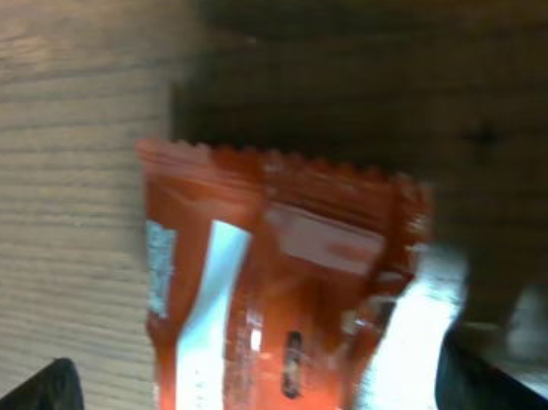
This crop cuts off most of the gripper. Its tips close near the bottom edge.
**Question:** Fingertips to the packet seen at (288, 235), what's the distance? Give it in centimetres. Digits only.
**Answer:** 3.8

